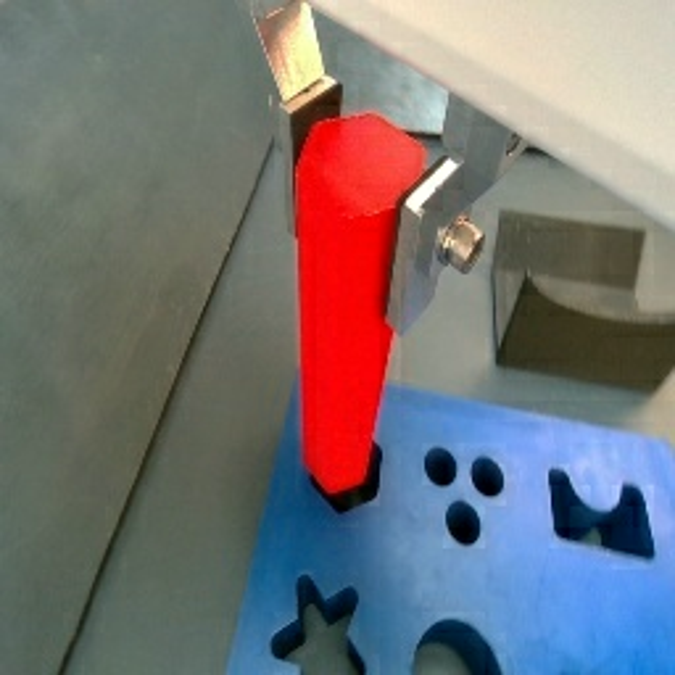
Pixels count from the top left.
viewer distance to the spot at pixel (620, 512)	24.1 centimetres
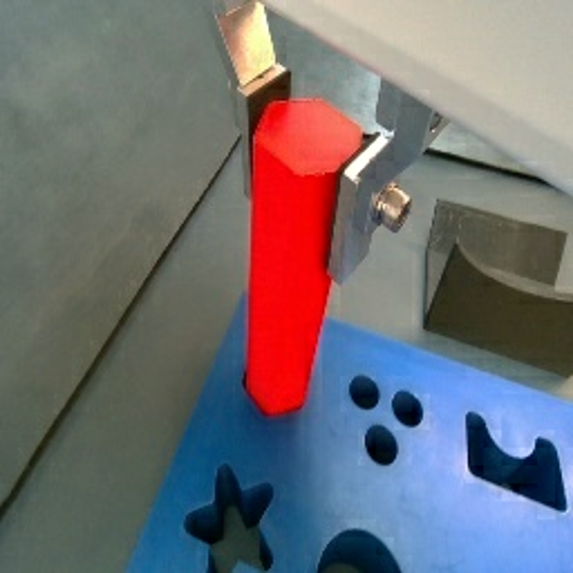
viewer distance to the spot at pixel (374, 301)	32.6 centimetres
